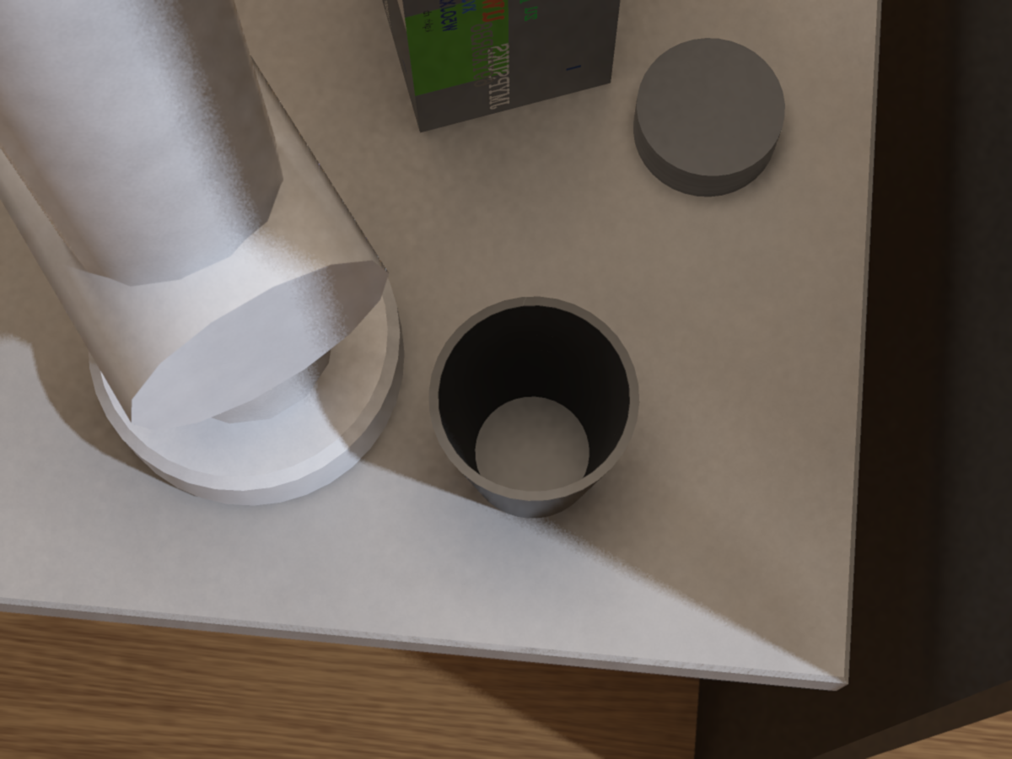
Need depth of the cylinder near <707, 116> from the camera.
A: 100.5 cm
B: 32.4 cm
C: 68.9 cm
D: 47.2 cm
C
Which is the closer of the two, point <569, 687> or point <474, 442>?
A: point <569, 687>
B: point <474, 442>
B
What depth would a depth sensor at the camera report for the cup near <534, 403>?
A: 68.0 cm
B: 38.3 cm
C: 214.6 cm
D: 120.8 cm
A
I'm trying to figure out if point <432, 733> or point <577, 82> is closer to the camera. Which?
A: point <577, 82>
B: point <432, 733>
A
